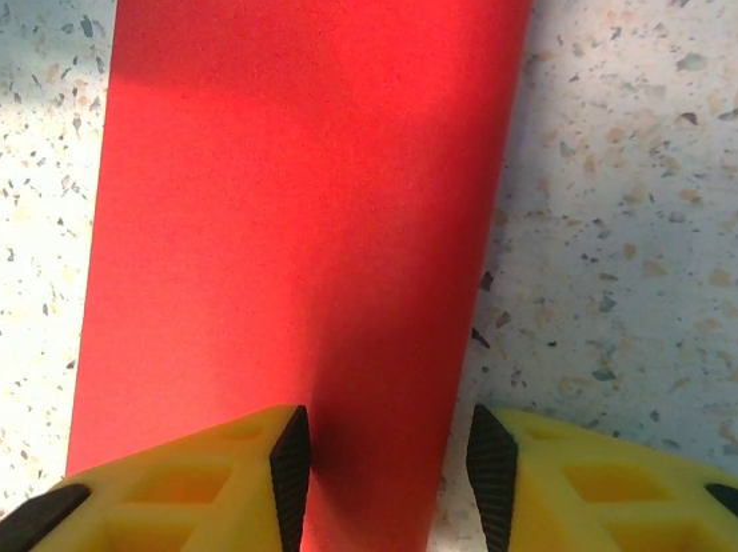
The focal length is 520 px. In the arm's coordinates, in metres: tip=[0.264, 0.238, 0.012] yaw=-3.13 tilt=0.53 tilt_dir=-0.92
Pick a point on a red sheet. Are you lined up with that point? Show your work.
Red sheet: at (312, 72)
Spot straight below the gripper: (392, 431)
Offset right in the image ~ -0.013 m
Offset up in the image ~ 0.065 m
Image right, in the arm's axes = (cos(yaw), sin(yaw)) = (cos(-3.13), sin(-3.13)) = (-1.000, -0.012)
Image up, in the arm's axes = (-sin(yaw), cos(yaw)) = (0.012, -1.000)
Move = offset right * image right + offset up * image up = -0.013 * (-1.000, -0.012) + 0.065 * (0.012, -1.000) = (0.014, -0.065) m
New position = tip + move = (0.264, 0.238) + (0.014, -0.065) = (0.278, 0.173) m
Length of the move = sqrt(0.014**2 + (-0.065)**2) = 0.066 m
Lined up (within 0.02 m)? 0.066 >= 0.02, so no
